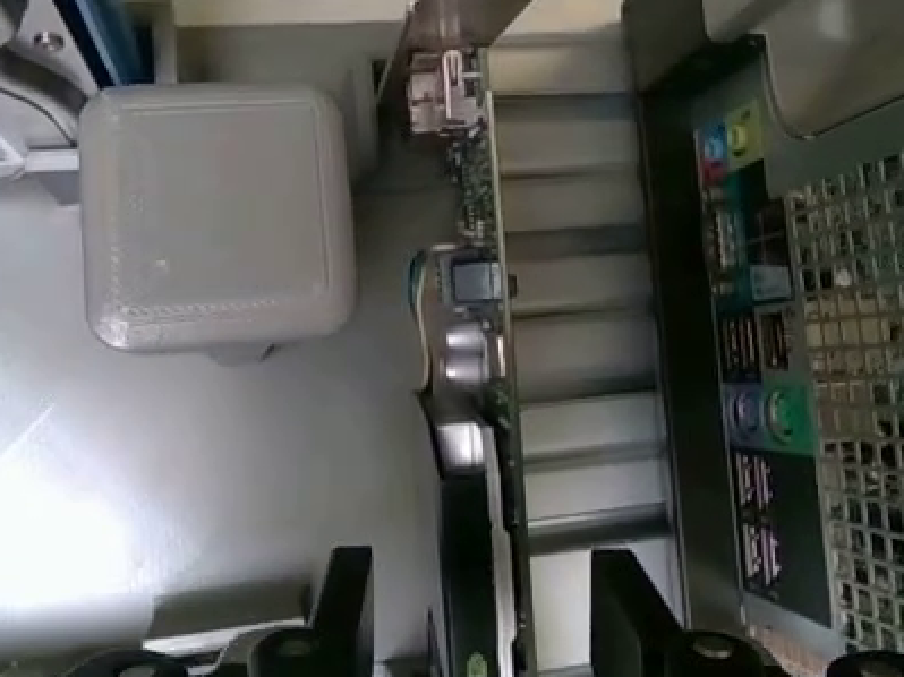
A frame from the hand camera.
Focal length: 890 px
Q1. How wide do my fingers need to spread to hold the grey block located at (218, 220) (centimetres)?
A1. The grey block located at (218, 220) is roughly 2.8 cm across.

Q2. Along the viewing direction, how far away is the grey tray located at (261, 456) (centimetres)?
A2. The depth of the grey tray located at (261, 456) is 22.5 cm.

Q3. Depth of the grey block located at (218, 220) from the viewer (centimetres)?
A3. The grey block located at (218, 220) lies at roughly 9.3 cm from the camera.

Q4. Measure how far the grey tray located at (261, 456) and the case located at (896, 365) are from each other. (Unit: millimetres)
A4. The estimated distance from the case located at (896, 365) to the grey tray located at (261, 456) is 146 mm.

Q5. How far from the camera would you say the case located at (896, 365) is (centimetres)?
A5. The camera is separated from the case located at (896, 365) by 17.3 cm.

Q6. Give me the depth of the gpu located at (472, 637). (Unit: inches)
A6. From where the picture was taken, the gpu located at (472, 637) is about 6.1 in away.

